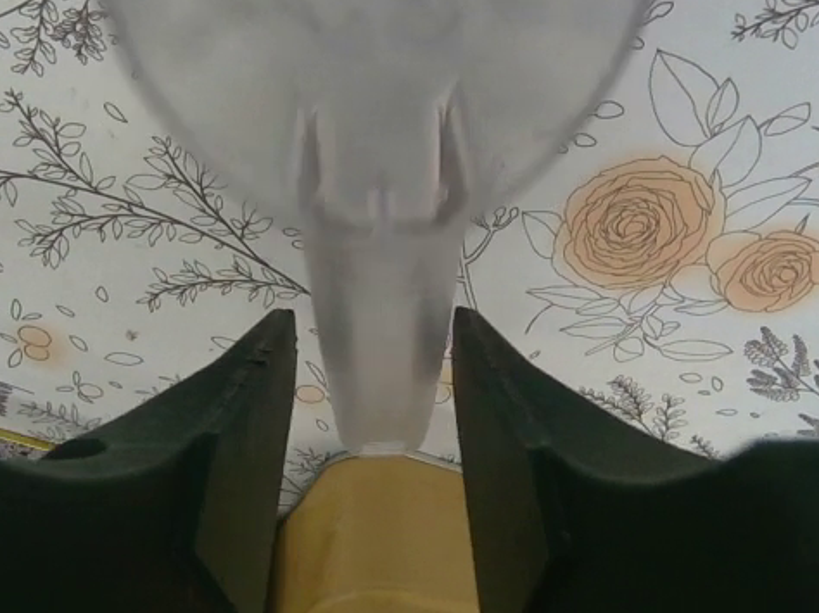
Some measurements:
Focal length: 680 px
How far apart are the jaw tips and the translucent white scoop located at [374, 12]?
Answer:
approx. 65 millimeters
